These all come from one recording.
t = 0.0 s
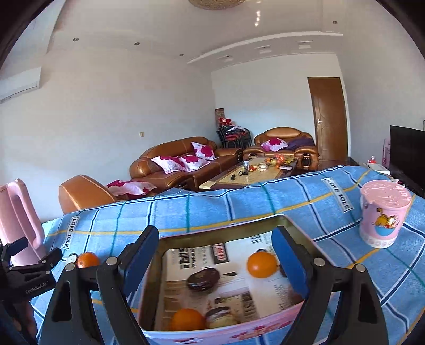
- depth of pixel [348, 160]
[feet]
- 9.7 ft
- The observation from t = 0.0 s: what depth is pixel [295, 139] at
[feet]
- 10.1 ft
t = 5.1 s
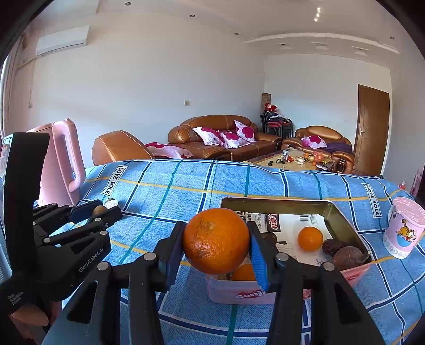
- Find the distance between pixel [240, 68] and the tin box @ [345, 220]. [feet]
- 13.0 ft
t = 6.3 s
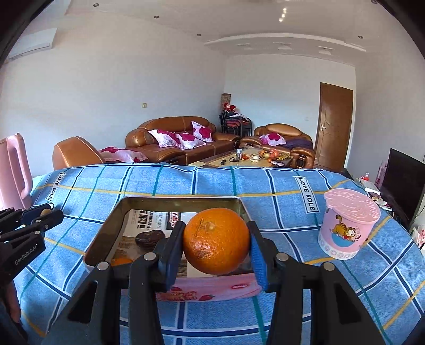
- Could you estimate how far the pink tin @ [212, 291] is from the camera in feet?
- 0.4 ft
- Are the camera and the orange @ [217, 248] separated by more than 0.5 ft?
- no
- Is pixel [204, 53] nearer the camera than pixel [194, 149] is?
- no
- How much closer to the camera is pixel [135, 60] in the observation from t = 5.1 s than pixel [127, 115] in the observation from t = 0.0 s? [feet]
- 1.9 ft
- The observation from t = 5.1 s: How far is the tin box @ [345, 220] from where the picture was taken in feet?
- 0.6 ft
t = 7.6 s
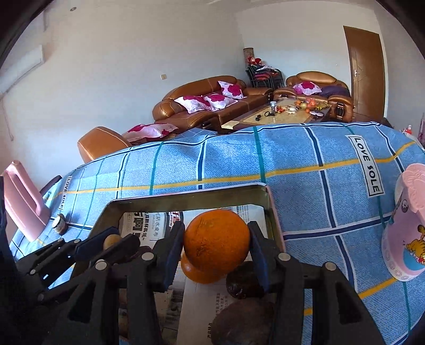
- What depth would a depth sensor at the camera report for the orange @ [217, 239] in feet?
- 0.3 ft
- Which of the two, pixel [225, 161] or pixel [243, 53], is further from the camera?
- pixel [243, 53]
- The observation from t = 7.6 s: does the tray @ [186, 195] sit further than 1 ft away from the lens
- no
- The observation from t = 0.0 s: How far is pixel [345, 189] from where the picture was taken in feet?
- 0.9 ft
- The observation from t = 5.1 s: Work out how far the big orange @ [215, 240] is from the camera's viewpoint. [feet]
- 0.3 ft
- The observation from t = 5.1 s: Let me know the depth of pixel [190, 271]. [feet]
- 0.6 ft
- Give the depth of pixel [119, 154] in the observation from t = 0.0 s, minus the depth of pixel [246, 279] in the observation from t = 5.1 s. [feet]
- 6.6 ft
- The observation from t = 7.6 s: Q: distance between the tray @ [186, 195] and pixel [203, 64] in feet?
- 10.8 ft
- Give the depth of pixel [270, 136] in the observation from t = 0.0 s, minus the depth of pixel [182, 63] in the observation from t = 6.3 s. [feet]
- 2.7 ft
